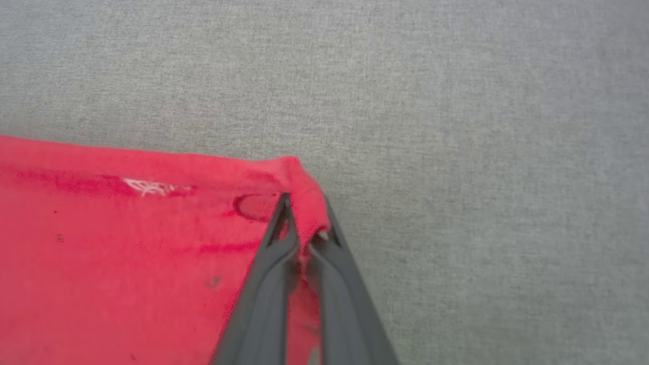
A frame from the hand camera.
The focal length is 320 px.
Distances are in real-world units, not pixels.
Between point (23, 97) and point (124, 9), the distance is 0.093 m.
The z-distance from the camera to point (481, 34) is 0.195 m.
Seen from the camera, point (124, 9) lies at a depth of 0.209 m.
